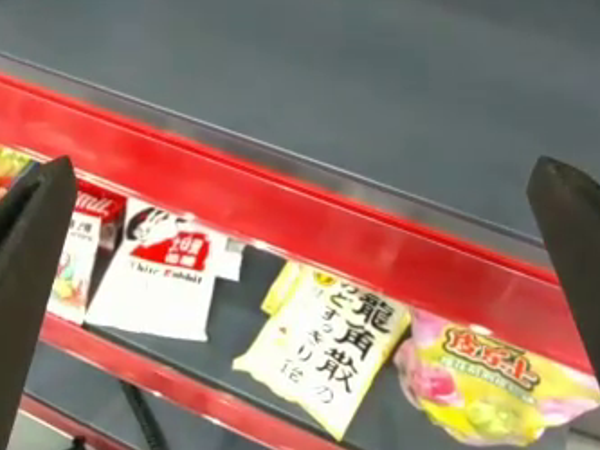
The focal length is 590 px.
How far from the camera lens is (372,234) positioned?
0.257 meters

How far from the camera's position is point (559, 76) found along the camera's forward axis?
0.304m

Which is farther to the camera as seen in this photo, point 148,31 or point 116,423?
point 116,423

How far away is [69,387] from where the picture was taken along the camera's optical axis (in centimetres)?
101.4

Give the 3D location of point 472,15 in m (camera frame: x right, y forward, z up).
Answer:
(0.095, 0.329, 0.116)

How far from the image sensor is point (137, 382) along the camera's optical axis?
0.662 metres

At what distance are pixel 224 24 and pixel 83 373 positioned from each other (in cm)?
87.0

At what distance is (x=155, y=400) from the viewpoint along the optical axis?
3.300 feet

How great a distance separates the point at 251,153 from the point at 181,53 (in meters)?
0.076

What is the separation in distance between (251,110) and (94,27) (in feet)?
0.340

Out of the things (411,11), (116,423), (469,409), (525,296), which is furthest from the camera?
(116,423)

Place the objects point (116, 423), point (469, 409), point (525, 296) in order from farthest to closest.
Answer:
point (116, 423)
point (469, 409)
point (525, 296)

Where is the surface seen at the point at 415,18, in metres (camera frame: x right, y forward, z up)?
(0.062, 0.324, 0.113)

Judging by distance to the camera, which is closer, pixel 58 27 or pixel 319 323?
pixel 58 27

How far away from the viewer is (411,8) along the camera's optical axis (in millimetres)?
329

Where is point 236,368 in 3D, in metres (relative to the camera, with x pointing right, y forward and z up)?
(-0.068, 0.629, -0.151)

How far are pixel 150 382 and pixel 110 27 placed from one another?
456 millimetres

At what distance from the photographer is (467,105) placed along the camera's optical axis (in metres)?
0.288

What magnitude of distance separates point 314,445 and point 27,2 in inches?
19.36

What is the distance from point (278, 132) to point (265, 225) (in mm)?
43

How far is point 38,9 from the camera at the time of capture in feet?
1.009

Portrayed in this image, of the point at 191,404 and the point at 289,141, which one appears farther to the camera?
the point at 191,404

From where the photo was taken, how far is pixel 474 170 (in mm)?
263
